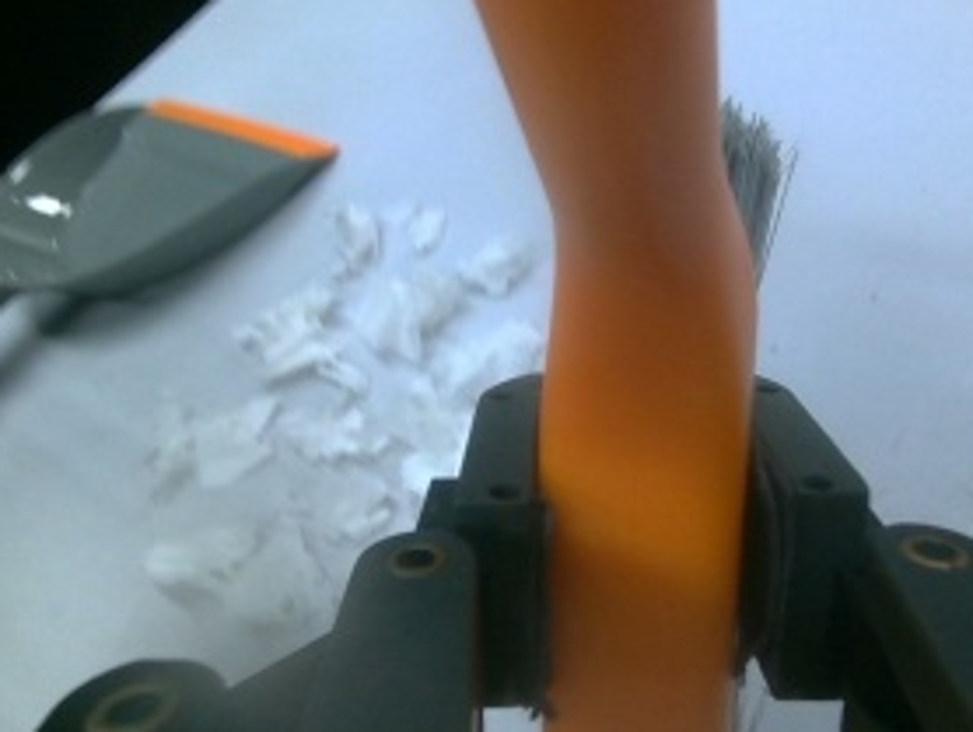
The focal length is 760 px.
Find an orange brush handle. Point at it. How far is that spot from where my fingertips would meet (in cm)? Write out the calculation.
Where the fingertips would meet: at (618, 431), depth ≈ 11.2 cm
Orange brush handle: at (624, 555), depth ≈ 8.0 cm
Forward = object depth − fingertip depth = 8.0 − 11.2 = -3.2 cm
Right of the fingertips ≈ -0.2 cm
Down from the fingertips ≈ 1.1 cm
Distance = √(forward² + right² + down²) = √((-3.2)² + (-0.2)² + 1.1²) = 3.4 cm
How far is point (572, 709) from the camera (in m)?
0.09
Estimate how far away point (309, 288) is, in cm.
33.4
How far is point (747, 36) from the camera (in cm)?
33.6
